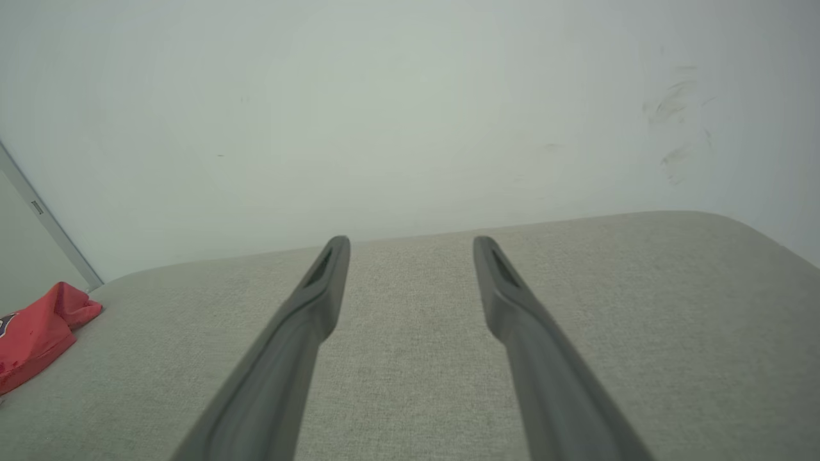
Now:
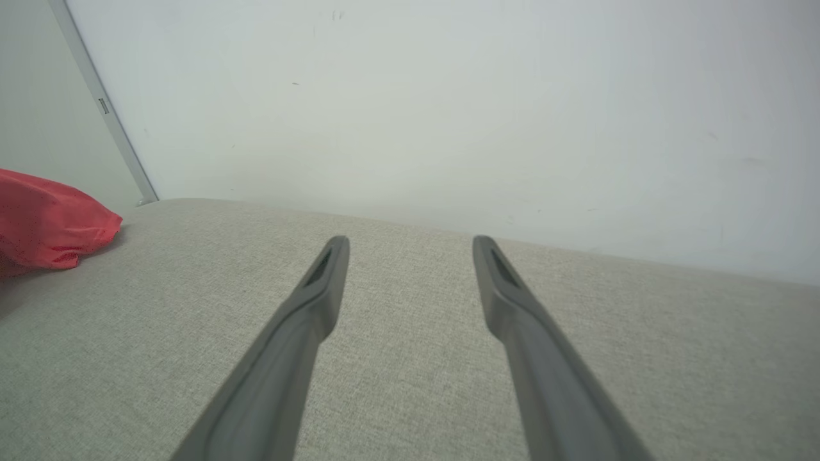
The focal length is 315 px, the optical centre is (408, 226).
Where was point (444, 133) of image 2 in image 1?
[349, 171]
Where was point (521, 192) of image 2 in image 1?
[416, 202]
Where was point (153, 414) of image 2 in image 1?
[171, 398]
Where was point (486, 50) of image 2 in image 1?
[361, 108]
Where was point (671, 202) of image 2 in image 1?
[516, 185]
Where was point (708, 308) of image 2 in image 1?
[522, 245]
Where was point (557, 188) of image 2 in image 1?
[440, 193]
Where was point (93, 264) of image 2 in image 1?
[79, 335]
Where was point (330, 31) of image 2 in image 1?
[242, 111]
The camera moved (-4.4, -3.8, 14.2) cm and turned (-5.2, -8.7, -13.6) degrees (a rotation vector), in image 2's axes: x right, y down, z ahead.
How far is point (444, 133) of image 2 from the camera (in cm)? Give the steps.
Match in image 1: (349, 171)
Lens distortion: small
With the camera's turn undone = (349, 171) rotated by (5.2, 8.7, 13.6) degrees = (414, 135)
Disparity in x = 414 - 444 = -30 px
Pixels from centre = 414 - 408 = 6 px
Depth = (focal length * move right - pixels from centre * move ahead) / disparity = (315 * (-4.4) - 6 * 14.2) / (-30) = (-1386 - 85.2) / (-30) = -1471.2 / (-30) = 49.0 cm
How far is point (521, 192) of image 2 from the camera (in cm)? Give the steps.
Match in image 1: (416, 202)
Lens distortion: small
With the camera's turn undone = (416, 202) rotated by (5.2, 8.7, 13.6) degrees = (473, 181)
Disparity in x = 473 - 521 = -48 px
Pixels from centre = 473 - 408 = 65 px
Depth = (focal length * move right - pixels from centre * move ahead) / disparity = (315 * (-4.4) - 65 * 14.2) / (-48) = (-1386 - 923) / (-48) = -2309 / (-48) = 48.1 cm
